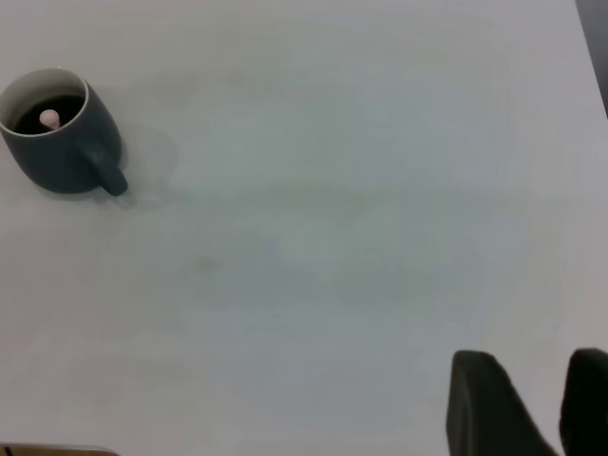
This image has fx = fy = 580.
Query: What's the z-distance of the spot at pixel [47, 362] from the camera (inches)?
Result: 18.7 inches
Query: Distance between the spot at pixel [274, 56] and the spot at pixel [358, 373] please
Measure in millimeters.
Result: 367 millimeters
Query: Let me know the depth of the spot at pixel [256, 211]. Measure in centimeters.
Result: 54.8 centimeters
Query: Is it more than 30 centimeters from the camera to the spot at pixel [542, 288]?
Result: Yes
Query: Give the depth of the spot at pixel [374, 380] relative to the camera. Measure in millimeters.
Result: 469 millimeters
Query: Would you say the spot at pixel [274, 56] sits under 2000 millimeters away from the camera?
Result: Yes
